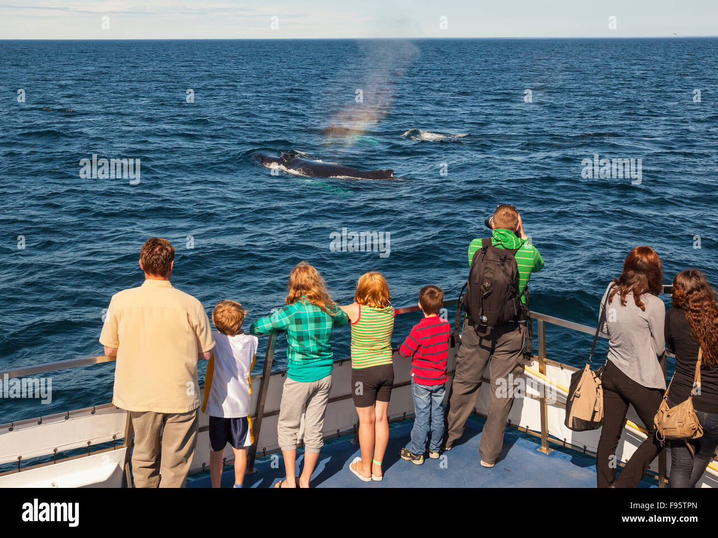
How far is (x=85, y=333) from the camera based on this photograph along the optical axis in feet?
52.5

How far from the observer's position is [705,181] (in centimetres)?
3181

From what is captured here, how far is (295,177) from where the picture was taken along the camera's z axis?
1313 inches

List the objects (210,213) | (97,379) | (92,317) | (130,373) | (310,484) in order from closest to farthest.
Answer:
(130,373) → (310,484) → (97,379) → (92,317) → (210,213)

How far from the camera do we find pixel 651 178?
33011 mm

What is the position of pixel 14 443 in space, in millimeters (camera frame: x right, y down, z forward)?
(-2689, 1364, 5004)

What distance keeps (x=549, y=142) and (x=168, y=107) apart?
36.0m

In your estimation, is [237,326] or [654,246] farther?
[654,246]

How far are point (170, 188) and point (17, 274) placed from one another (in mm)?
11433

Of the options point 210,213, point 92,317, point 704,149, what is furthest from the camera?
point 704,149

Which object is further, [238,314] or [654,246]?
[654,246]

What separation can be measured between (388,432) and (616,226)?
70.7 ft

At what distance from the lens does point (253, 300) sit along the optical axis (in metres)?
18.1

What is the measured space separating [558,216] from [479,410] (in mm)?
20656

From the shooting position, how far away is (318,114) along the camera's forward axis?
59099 millimetres

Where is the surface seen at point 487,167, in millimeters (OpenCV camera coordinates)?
(7377, -5814, 36646)

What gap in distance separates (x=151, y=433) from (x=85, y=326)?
1249 centimetres

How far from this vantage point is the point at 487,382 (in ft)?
24.0

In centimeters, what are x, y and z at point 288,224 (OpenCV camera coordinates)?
(-281, -177, 2535)

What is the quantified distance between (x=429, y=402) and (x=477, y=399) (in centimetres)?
153

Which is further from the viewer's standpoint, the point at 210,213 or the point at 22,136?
the point at 22,136

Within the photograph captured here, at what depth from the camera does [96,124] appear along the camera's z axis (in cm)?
4799

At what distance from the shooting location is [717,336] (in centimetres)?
489
